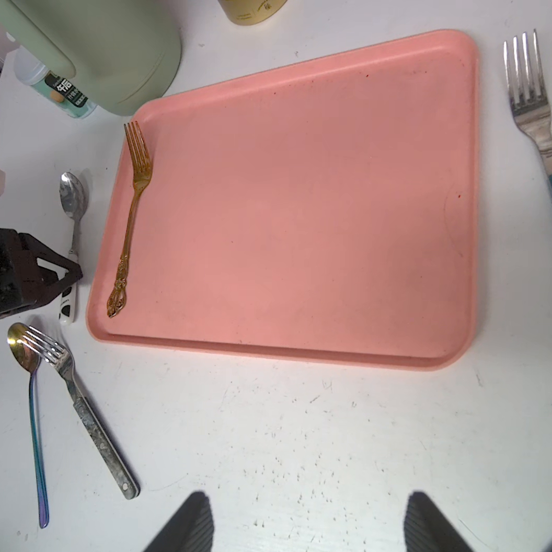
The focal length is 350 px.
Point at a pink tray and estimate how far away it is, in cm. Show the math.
Position in the image: (303, 246)
Edge pixels: (279, 356), (286, 67)
Size in the image = √((286 - 279)² + (356 - 67)²) = 289 px
Physical size ≈ 27.3 cm
Depth = focal length × physical size / size in the image = 350 × 27.3 / 289 = 33.1 cm
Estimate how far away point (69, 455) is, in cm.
36.2
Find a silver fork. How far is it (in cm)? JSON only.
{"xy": [56, 354], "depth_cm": 39.3}
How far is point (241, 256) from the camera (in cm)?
33.5
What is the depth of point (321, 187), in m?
0.32
